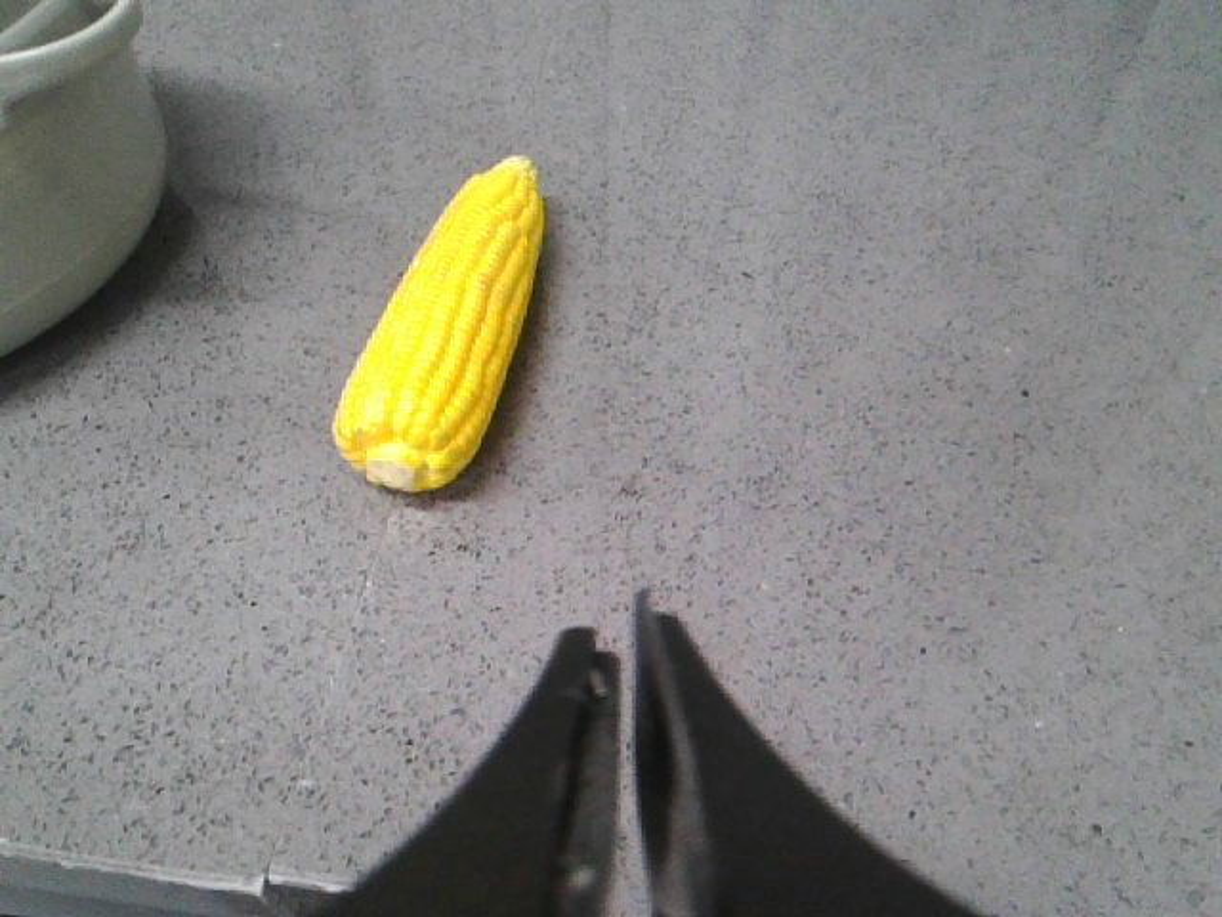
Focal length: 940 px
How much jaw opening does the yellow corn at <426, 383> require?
4.8cm
